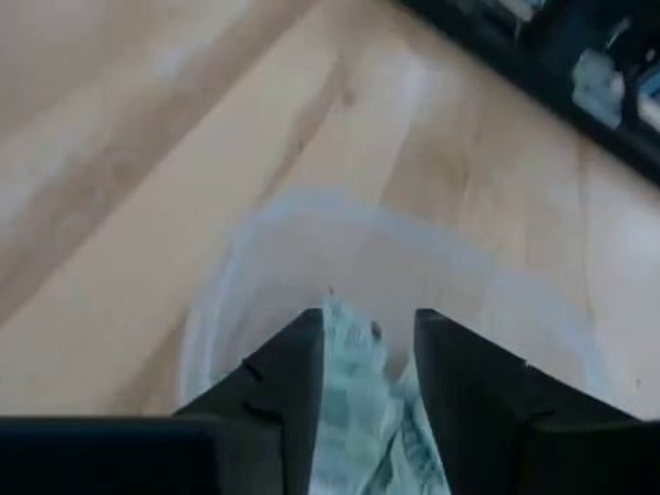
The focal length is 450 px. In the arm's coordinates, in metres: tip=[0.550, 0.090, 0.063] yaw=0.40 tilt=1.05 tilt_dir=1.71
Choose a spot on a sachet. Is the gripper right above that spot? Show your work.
Sachet: at (362, 399)
Going straight down, the gripper lands at: (281, 397)
Gap right in the picture ≈ 0.029 m
Gap up in the picture ≈ 0.001 m
Picture right, in the arm's axes = (cos(yaw), sin(yaw)) = (cos(0.40), sin(0.40)) = (0.921, 0.389)
Picture up, in the arm's axes = (-sin(yaw), cos(yaw)) = (-0.389, 0.921)
Move = gap right · picture right + gap up · picture up = 0.029 · (0.921, 0.389) + 0.001 · (-0.389, 0.921) = (0.026, 0.012) m
New position = tip + move = (0.550, 0.090) + (0.026, 0.012) = (0.576, 0.102) m
Length of the move = √(0.026² + 0.012²) = 0.029 m
Lined up (within 0.02 m)? 0.029 ≥ 0.02, so no
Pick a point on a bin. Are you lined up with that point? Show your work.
Bin: at (293, 261)
Going straight down, the gripper lands at: (281, 397)
Gap right in the picture ≈ 0.001 m
Gap up in the picture ≈ 0.055 m
Picture right, in the arm's axes = (cos(yaw), sin(yaw)) = (cos(0.40), sin(0.40)) = (0.921, 0.389)
Picture up, in the arm's axes = (-sin(yaw), cos(yaw)) = (-0.389, 0.921)
Move = gap right · picture right + gap up · picture up = 0.001 · (0.921, 0.389) + 0.055 · (-0.389, 0.921) = (-0.020, 0.051) m
New position = tip + move = (0.550, 0.090) + (-0.020, 0.051) = (0.530, 0.141) m
Length of the move = √((-0.020)² + 0.051²) = 0.055 m
Lined up (within 0.02 m)? 0.055 ≥ 0.02, so no
